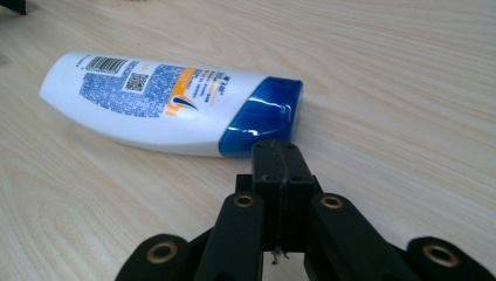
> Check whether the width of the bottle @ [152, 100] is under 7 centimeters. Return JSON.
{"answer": true}
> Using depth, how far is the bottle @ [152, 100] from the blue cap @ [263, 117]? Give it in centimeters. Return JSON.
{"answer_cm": 6.6}
